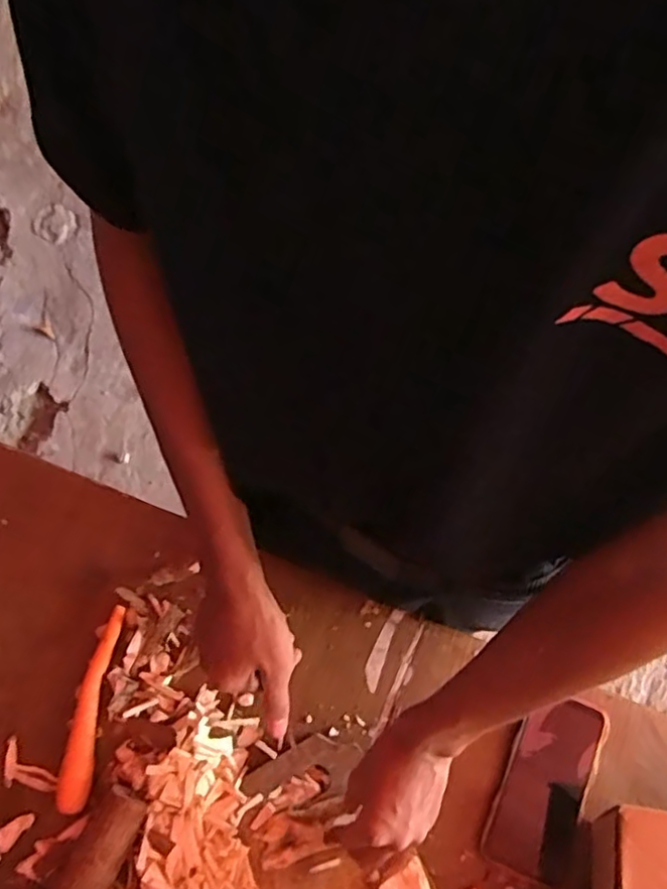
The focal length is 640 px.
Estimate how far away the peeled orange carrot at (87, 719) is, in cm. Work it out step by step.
Edges: (115, 605), (73, 816)
Actual span ≈ 20.2 cm
Span in pixels = √((115 − 73)² + (816 − 605)²) = 215 px
Depth = focal length × actual span ÷ span in pixels = 640 × 20.2 ÷ 215 = 60.1 cm
